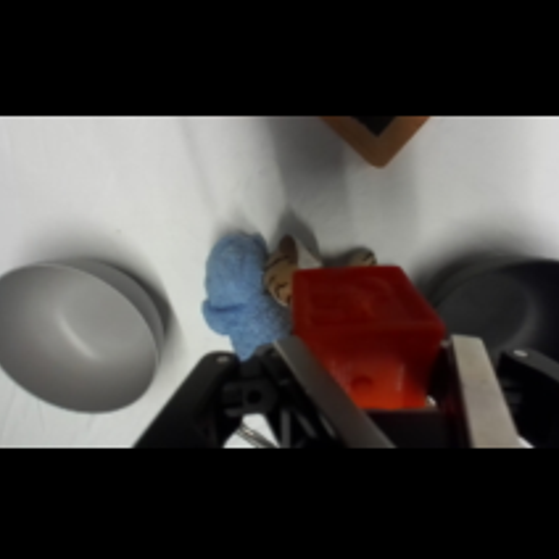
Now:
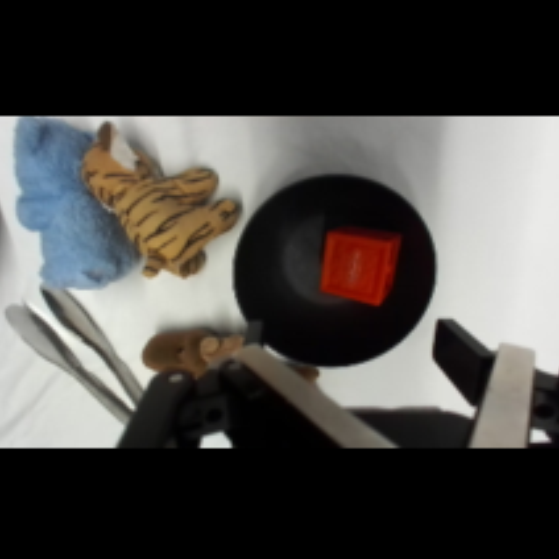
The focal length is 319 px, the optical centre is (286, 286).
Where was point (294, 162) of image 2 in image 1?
[451, 233]
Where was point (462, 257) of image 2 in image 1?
out of view
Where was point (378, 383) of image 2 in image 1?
hidden
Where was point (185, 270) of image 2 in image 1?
hidden
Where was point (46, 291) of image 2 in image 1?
hidden
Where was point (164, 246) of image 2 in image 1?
hidden
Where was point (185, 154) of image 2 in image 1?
[343, 240]
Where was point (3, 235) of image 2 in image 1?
[175, 328]
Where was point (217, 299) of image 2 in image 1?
hidden
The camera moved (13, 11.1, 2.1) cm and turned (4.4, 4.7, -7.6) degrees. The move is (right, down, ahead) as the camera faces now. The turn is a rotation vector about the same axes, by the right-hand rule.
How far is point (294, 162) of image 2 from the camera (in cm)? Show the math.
Match in image 1: (451, 233)
Lens distortion: small
Corrected for the turn = (451, 233) rotated by (-4.4, -4.7, 7.6) degrees = (422, 279)
Shift in x = 422 - 294 = 128 px
Pixels from centre = 422 - 286 = 136 px
Depth = (focal length · move right - pixels from centre · move ahead) / shift = (319 · 13 - 136 · 2.1) / 128 = (4147 - 285.6) / 128 = 3861.4 / 128 = 30.2 cm
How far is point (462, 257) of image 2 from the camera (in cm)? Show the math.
Match in image 1: out of view, so can't triangulate
Depth by eye ≈ 32.4 cm
